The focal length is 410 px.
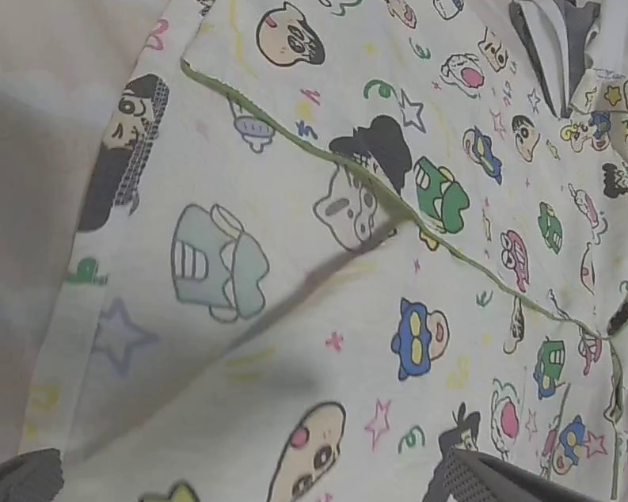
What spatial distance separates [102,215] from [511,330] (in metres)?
0.270

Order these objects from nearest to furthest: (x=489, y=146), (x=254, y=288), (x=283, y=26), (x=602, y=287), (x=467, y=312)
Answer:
(x=254, y=288) < (x=283, y=26) < (x=467, y=312) < (x=489, y=146) < (x=602, y=287)

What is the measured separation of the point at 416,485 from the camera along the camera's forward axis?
19.8 centimetres

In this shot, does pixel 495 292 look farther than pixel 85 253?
Yes

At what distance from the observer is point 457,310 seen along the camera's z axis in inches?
9.27

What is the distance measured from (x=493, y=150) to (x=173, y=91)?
24.9cm

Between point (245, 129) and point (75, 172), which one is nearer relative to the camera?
point (75, 172)

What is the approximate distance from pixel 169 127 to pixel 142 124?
12mm

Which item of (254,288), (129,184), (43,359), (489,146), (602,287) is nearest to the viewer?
(43,359)

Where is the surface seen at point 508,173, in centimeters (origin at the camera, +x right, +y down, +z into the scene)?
(15.8, -6.2, 31.7)

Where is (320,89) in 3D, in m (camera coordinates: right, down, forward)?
(0.004, -0.081, 0.200)

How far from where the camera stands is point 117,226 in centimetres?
12.8

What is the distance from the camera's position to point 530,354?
0.966 feet

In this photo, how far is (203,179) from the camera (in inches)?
6.03

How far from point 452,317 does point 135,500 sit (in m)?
0.187

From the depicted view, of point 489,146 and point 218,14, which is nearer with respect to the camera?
point 218,14

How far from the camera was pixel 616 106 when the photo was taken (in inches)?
16.20

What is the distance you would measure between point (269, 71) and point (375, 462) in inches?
7.47

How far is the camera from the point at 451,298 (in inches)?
9.17

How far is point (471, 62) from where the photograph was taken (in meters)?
0.310

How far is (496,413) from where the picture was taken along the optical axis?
0.253m

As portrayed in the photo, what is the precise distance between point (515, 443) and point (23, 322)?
30.6 centimetres

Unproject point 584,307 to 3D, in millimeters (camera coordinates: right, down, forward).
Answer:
(241, 49, 334)
